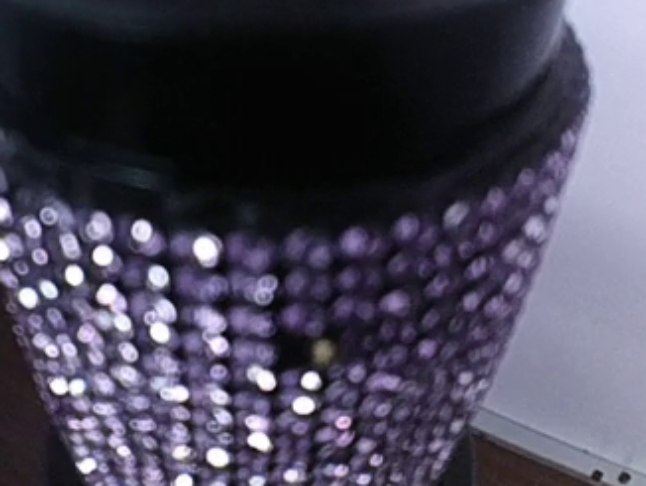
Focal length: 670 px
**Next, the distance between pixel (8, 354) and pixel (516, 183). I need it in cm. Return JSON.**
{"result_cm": 48.3}

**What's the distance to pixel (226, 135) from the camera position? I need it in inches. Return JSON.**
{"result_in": 1.7}

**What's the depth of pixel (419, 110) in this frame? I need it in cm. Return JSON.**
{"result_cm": 4.4}

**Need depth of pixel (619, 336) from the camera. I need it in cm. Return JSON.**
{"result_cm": 40.5}

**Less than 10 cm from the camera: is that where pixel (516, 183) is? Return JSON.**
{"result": true}

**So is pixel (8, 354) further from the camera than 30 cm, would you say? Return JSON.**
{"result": true}

